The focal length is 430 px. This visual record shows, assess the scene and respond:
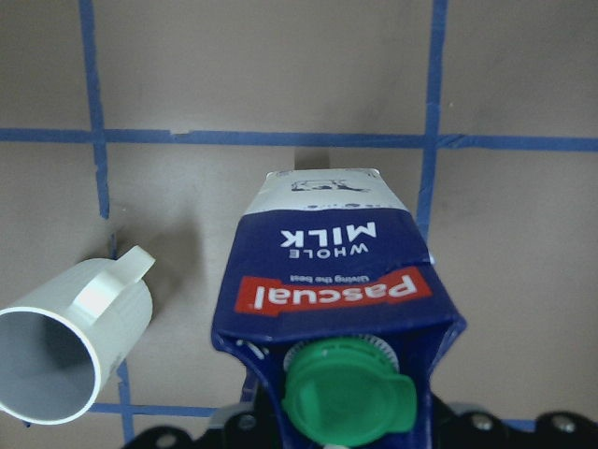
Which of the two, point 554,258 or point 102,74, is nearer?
point 102,74

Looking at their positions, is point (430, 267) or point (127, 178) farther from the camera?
point (127, 178)

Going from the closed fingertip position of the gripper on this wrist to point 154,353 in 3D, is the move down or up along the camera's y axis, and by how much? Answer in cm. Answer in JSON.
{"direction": "down", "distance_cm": 5.1}

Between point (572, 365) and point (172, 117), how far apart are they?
1.221 ft

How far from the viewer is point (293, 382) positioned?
116 mm

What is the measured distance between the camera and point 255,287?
0.456ft

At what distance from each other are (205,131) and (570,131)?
26.1 centimetres

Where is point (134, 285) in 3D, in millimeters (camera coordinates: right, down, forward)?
(-126, 46, 328)

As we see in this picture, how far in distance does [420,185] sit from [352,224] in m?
0.16

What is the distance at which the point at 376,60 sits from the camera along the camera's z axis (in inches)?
11.81

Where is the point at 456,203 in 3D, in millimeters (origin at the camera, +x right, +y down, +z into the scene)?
(116, -16, 323)

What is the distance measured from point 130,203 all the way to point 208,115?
9.2 centimetres

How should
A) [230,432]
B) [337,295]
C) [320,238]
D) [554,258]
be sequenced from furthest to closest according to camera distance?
1. [554,258]
2. [320,238]
3. [337,295]
4. [230,432]

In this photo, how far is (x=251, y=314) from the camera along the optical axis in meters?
0.13

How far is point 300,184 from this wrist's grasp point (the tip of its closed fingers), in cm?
10.5

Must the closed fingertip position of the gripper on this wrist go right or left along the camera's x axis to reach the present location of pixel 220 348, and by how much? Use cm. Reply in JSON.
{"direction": "left", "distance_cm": 3.4}

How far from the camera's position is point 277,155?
320 millimetres

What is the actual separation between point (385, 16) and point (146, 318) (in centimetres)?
28.2

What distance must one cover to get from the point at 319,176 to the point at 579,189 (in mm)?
205

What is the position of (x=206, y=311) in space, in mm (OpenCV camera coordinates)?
(-78, 71, 355)

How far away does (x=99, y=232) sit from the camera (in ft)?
1.12

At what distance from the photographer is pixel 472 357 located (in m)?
0.36

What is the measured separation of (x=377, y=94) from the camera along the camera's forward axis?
306mm

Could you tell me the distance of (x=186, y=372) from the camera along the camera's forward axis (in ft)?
1.22

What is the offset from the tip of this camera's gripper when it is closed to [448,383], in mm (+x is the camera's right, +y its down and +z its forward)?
(112, 76, 203)

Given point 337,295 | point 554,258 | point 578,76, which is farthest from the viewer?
point 554,258

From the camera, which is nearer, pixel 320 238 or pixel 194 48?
pixel 320 238
